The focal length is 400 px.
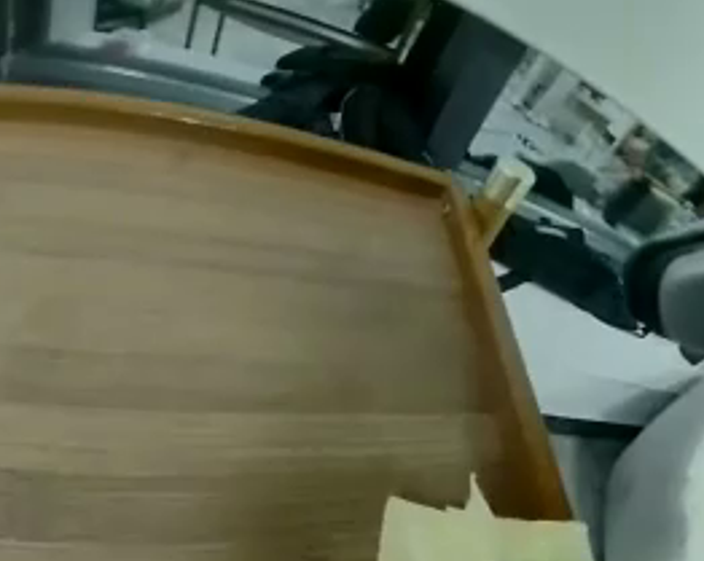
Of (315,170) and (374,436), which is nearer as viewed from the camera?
(374,436)

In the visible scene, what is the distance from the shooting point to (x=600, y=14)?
0.496 metres

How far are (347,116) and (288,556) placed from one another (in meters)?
0.643

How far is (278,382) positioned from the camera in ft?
0.479

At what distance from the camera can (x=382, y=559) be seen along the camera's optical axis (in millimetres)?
108

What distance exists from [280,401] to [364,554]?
0.192ft

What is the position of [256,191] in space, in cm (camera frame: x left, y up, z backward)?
(4.7, 4.3, -21.2)

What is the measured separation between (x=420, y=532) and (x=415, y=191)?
0.624 ft

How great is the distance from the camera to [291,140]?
229 mm

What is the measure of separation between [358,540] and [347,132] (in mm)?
623

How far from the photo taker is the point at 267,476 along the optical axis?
122 mm

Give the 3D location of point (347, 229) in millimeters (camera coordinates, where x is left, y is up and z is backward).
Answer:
(2, 25, -211)

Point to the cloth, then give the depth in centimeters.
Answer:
[474,546], 9.8 centimeters

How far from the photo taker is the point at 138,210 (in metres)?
0.185

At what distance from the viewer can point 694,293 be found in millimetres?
70

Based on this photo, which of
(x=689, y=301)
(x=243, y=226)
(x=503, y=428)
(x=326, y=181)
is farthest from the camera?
(x=326, y=181)

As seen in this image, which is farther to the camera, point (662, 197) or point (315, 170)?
point (662, 197)

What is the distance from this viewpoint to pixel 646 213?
1.179m
